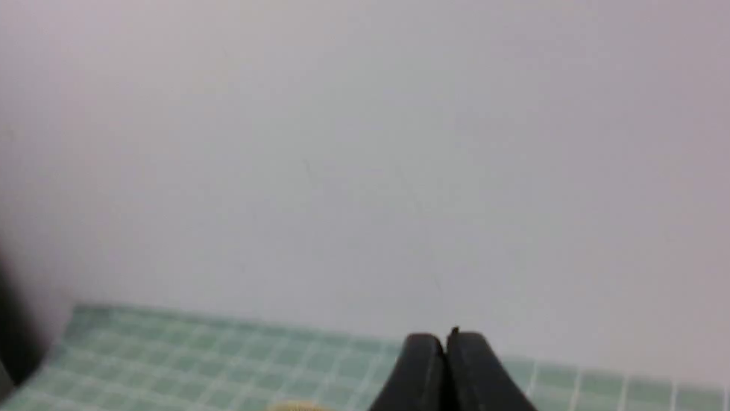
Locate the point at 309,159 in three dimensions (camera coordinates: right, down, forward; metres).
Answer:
(-0.059, -0.049, 0.729)

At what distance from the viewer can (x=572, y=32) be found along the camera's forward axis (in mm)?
533

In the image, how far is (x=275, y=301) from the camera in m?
0.890

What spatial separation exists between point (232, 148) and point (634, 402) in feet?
1.666

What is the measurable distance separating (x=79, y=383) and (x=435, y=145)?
2.113ft

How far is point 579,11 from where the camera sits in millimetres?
520

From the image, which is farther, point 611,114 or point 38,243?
point 38,243

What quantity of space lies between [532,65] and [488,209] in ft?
0.519

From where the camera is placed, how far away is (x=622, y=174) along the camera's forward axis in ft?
1.897

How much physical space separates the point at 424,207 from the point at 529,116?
0.159m

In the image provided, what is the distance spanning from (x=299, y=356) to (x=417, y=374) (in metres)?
0.809

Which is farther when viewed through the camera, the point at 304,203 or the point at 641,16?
the point at 304,203

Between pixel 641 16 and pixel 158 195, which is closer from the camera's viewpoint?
pixel 641 16

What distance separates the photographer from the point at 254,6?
0.652 meters

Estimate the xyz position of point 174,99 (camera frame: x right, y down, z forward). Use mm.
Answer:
(-208, -116, 766)

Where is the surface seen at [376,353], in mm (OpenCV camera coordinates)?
(15, 184, 841)

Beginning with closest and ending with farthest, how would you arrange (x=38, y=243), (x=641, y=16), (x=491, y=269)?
1. (x=641, y=16)
2. (x=491, y=269)
3. (x=38, y=243)

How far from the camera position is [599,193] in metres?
0.598

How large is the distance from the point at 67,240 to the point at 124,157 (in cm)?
23.1

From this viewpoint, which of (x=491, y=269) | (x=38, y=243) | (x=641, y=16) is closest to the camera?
(x=641, y=16)

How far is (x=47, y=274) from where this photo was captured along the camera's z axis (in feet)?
3.570

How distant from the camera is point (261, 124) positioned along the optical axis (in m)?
0.732

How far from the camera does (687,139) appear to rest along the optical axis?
536 millimetres
